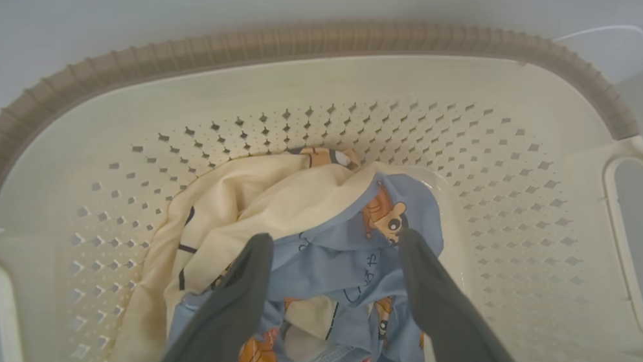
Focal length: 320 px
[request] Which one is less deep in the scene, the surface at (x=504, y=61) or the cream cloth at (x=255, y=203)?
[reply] The surface at (x=504, y=61) is the nearer one.
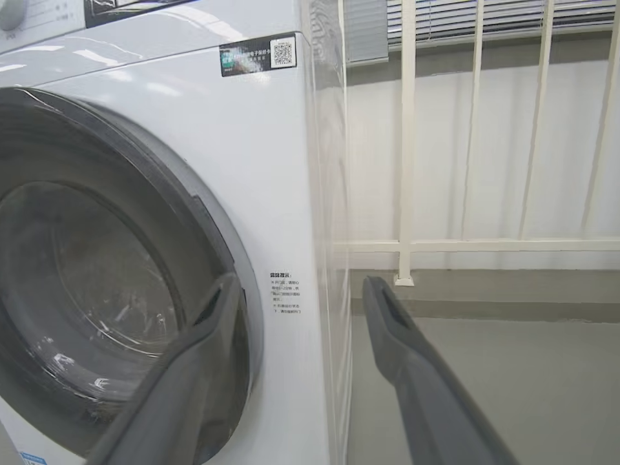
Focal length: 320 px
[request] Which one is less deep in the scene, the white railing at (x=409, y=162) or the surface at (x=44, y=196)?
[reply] The surface at (x=44, y=196) is the nearer one.
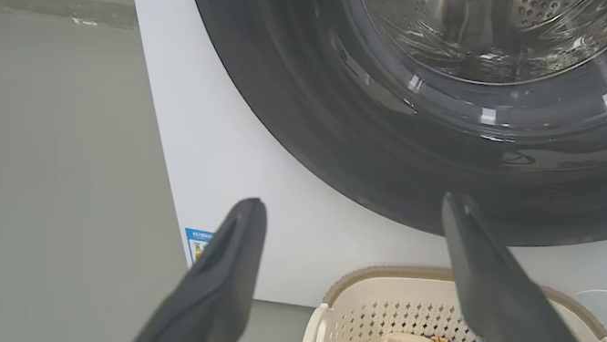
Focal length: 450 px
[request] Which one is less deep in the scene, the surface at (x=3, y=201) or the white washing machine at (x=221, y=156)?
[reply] The white washing machine at (x=221, y=156) is the nearer one.
